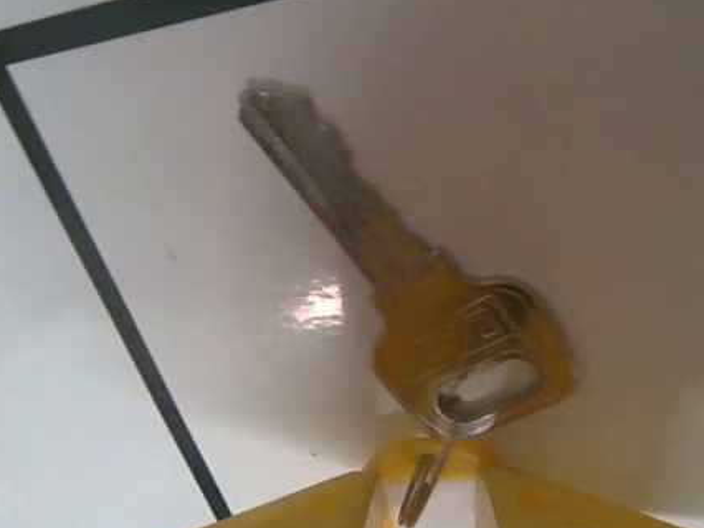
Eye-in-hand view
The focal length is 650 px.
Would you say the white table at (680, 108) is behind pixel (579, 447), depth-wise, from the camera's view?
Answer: no
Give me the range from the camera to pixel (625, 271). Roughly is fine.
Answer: 3 inches
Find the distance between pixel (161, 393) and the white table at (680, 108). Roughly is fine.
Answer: 3 inches
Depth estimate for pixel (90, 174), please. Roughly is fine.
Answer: 3 inches
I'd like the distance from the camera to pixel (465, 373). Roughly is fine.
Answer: 3 inches
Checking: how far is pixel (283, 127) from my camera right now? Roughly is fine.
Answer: 3 inches
